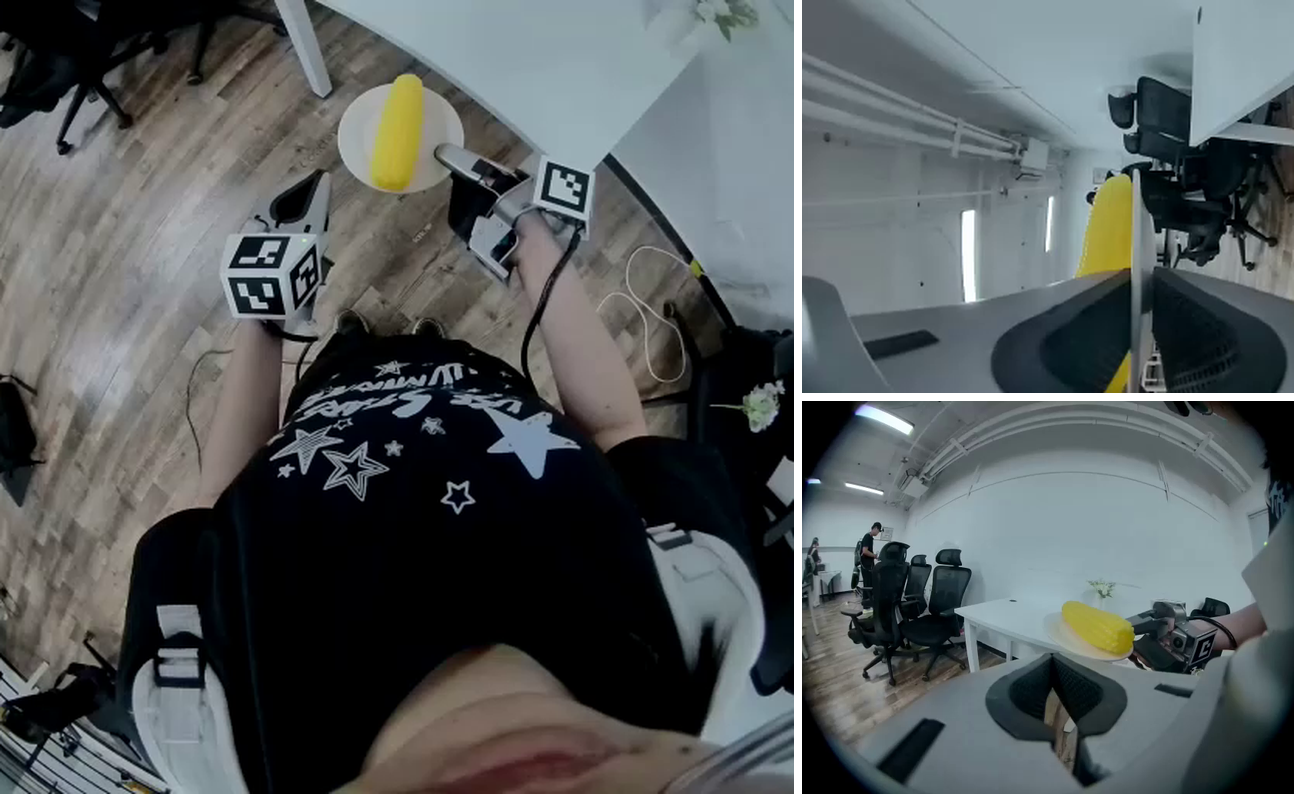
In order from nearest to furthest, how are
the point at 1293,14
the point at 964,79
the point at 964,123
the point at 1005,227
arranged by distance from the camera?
the point at 1293,14 → the point at 964,79 → the point at 964,123 → the point at 1005,227

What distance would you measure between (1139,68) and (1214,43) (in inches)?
40.43

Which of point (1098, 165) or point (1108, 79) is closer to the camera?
point (1108, 79)

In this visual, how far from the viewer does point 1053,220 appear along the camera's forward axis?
5.991 metres

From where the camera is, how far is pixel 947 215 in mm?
3566

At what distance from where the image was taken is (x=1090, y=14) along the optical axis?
2.990 feet

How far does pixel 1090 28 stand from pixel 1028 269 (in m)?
5.691

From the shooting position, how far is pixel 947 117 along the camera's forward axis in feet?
7.787

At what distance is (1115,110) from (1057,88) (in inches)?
32.35

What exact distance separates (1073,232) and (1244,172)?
504.3 centimetres

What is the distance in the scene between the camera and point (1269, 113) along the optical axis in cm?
98.2

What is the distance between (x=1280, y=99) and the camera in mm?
914

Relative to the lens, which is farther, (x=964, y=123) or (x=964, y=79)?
(x=964, y=123)

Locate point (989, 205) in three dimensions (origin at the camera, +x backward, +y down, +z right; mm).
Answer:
(-4660, 164, -1088)

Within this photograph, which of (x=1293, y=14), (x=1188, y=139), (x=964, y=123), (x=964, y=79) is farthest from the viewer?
(x=964, y=123)

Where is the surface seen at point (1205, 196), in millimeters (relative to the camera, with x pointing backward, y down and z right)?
(-1323, 27, 1040)

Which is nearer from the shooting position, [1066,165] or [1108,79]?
[1108,79]

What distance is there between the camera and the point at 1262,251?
1.228 metres

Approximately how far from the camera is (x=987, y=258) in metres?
4.728

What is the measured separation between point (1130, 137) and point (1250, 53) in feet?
6.693

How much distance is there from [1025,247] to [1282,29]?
240.54 inches

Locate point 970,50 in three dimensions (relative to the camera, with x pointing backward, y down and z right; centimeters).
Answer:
(-156.8, -99.7, -63.4)

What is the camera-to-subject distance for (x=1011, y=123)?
4.118 meters
